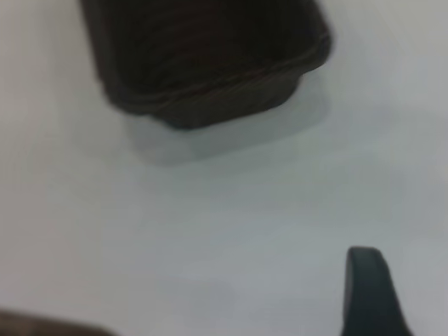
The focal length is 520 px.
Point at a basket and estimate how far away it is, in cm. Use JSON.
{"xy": [208, 34], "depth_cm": 54.9}
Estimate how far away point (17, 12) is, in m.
0.578
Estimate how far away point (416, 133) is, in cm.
50.6
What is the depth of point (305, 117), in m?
0.515
